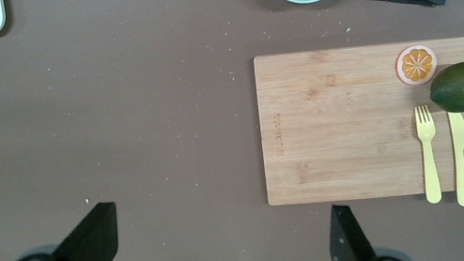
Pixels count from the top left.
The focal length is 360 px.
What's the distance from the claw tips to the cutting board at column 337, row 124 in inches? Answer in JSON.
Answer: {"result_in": 16.0}
